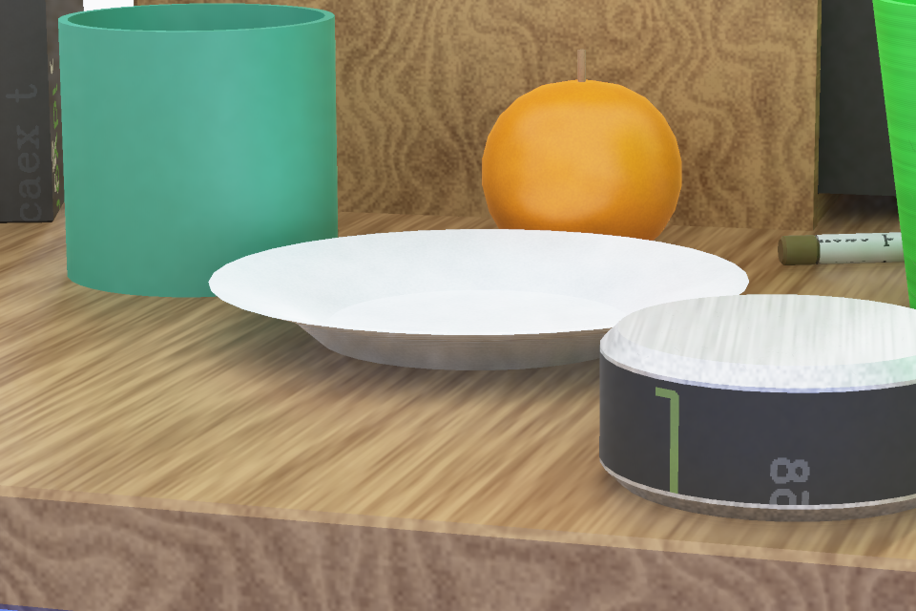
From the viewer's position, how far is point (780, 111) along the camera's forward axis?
3.115 feet

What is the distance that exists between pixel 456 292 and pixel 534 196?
0.050 meters

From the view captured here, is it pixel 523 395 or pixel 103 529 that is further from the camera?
pixel 523 395

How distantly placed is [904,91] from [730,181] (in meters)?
0.169

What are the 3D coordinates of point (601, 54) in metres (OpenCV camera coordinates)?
(0.050, -0.087, 0.962)

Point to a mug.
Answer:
[194,140]

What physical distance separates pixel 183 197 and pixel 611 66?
0.612 feet

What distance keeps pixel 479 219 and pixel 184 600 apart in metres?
0.370

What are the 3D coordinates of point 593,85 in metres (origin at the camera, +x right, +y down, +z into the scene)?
(0.043, -0.070, 0.882)

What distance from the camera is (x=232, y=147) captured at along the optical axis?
844mm

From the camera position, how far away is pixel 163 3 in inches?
39.38

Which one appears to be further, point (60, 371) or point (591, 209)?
point (591, 209)

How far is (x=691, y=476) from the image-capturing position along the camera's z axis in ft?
2.001

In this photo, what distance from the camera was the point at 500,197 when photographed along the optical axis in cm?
87.7

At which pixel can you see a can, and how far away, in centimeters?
(763, 407), 60.0 centimeters

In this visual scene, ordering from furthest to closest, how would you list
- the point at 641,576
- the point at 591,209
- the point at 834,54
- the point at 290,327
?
the point at 834,54 → the point at 591,209 → the point at 290,327 → the point at 641,576

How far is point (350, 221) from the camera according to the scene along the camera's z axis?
980 millimetres

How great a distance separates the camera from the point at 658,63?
0.957m

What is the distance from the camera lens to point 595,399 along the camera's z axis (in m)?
0.720
